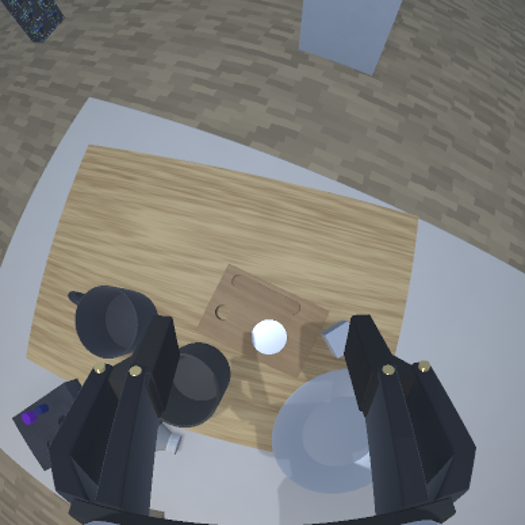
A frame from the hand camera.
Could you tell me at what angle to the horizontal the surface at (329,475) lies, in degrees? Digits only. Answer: 19
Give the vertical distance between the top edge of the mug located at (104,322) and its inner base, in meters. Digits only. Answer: 0.080
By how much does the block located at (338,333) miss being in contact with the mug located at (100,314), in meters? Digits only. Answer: 0.225
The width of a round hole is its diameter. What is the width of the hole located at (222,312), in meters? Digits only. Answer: 0.021
